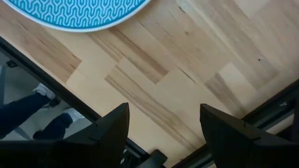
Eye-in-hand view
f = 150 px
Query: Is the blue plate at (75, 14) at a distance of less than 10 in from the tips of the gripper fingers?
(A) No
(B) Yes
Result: B
